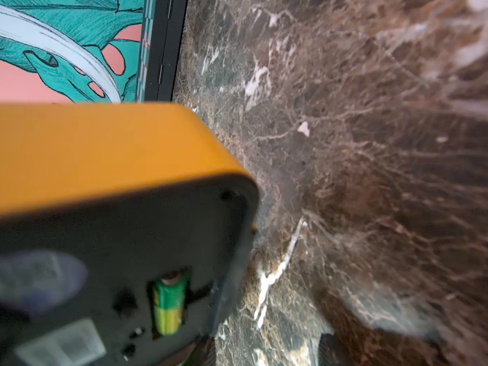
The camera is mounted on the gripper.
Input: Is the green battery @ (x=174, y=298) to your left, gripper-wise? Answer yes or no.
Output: yes
